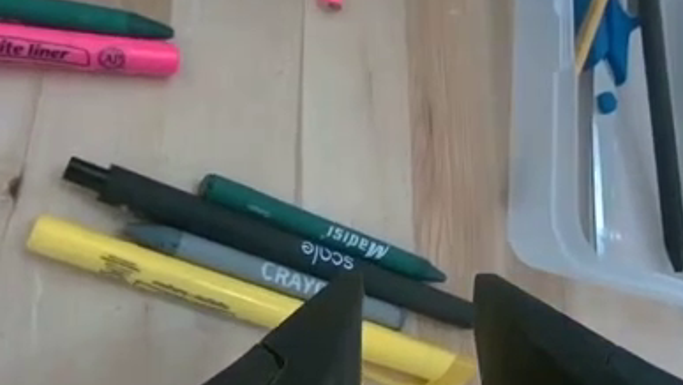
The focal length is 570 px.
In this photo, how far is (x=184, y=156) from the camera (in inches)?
6.47

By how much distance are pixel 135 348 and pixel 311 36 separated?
0.370 feet

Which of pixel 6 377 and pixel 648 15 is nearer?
pixel 6 377

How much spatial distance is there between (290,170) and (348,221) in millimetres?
25

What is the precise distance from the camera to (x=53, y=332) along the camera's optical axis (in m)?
0.14

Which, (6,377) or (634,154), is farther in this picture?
(634,154)

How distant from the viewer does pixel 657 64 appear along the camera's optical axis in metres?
0.27

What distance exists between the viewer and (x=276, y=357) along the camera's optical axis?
0.07 m

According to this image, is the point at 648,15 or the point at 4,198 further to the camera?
the point at 648,15

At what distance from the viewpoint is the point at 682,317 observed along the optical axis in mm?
275

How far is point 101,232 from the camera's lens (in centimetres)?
14.9

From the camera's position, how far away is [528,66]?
22.7 cm

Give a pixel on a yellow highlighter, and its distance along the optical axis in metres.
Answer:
(205,290), 0.151 metres

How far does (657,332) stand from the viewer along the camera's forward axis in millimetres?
262

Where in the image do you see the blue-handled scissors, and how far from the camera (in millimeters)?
(618, 41), 268 millimeters

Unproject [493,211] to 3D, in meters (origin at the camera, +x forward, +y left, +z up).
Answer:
(0.223, -0.060, -0.007)

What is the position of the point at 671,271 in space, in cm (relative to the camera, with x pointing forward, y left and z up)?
(26.4, -15.7, -3.7)

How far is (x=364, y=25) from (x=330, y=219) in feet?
0.25

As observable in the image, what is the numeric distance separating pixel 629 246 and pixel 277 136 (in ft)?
0.57
